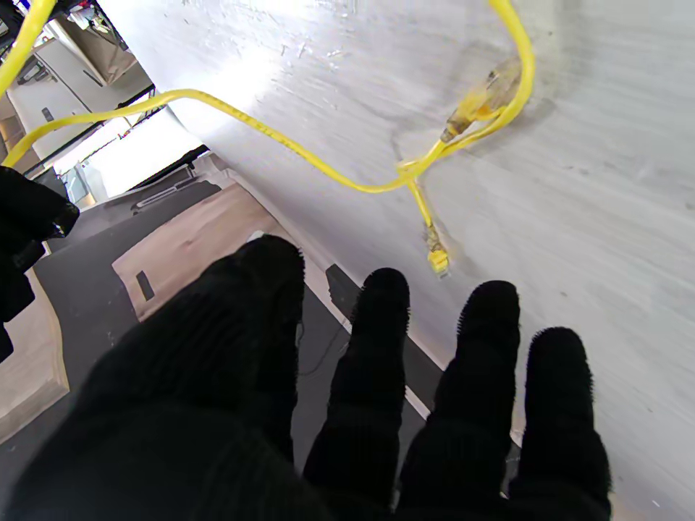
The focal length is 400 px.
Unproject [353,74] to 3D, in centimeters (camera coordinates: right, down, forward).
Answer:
(0.3, -11.0, 23.6)

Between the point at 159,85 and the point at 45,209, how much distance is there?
638mm

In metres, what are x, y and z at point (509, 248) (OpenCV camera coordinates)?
(0.094, -0.007, 0.236)

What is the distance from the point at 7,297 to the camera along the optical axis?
17.6cm

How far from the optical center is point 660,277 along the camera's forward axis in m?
0.170

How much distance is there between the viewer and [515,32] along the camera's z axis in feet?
0.449

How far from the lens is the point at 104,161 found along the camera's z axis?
3.166 metres

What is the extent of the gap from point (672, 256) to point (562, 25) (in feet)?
0.317

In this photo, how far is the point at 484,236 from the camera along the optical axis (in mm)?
247

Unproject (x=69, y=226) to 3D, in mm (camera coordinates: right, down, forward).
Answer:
(-148, -18, 202)

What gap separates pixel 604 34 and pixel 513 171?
7.2cm

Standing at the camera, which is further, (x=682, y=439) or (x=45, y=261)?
(x=45, y=261)

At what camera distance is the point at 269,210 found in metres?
0.714

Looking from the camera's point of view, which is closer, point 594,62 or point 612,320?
point 594,62

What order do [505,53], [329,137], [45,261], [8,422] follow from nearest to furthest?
[505,53] < [329,137] < [8,422] < [45,261]

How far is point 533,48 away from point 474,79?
0.031 metres

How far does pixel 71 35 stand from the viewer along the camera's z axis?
1.622 metres

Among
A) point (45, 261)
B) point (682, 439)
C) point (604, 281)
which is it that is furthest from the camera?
point (45, 261)

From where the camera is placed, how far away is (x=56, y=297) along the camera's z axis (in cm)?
73.9

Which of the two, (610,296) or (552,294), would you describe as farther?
(552,294)

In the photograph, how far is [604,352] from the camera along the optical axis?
23.4 cm

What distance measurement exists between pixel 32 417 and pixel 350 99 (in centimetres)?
72.5

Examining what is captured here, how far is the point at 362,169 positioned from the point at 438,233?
0.079 m
